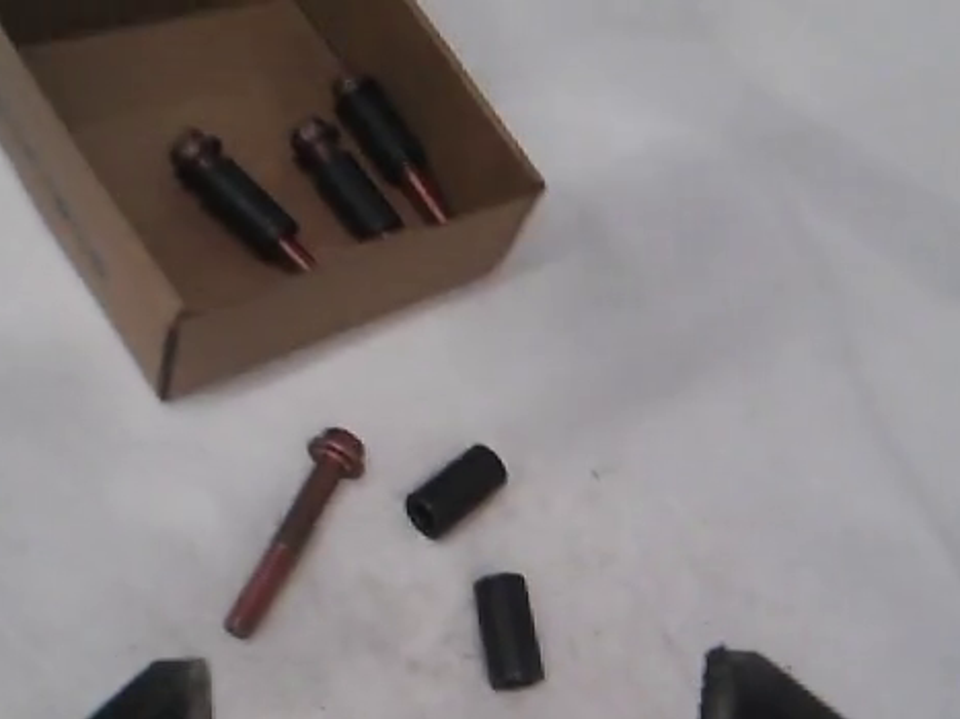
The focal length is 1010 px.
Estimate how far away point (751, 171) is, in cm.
46.6
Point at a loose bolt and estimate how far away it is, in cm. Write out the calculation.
Position in the image: (284, 547)
Edge pixels: (252, 635), (347, 433)
Apparent size = sqrt((347 - 252)**2 + (635 - 433)**2) = 223 px
True size ~ 7.0 cm
Depth = focal length * true size / apparent size = 1010 * 7.0 / 223 = 31.7 cm
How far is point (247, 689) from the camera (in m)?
0.29
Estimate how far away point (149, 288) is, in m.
0.29
